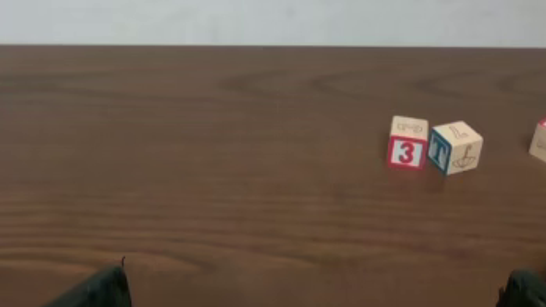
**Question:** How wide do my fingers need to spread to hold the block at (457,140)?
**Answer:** 4.1 cm

